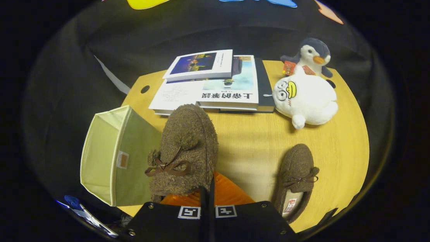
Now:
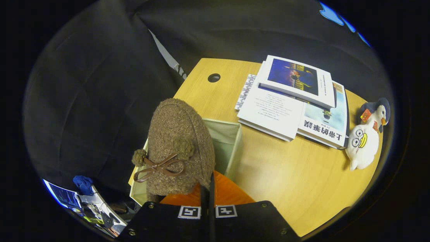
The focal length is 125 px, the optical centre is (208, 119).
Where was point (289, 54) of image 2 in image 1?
[199, 50]
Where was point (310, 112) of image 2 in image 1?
[208, 85]
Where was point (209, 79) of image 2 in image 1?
[141, 91]
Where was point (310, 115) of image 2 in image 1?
[208, 88]
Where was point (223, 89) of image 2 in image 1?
[150, 96]
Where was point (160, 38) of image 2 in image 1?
[107, 65]
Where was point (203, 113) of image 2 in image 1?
hidden
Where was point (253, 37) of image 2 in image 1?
[169, 46]
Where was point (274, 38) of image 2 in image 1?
[185, 42]
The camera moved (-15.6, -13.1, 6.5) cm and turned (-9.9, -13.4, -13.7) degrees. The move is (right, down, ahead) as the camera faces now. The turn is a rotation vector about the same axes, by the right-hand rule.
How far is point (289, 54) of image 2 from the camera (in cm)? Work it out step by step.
In image 1: (199, 50)
Lens distortion: too large to triangulate
Depth by eye ≈ 36.3 cm
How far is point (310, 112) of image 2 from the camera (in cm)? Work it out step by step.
In image 1: (208, 85)
Lens distortion: too large to triangulate
Depth by eye ≈ 24.6 cm
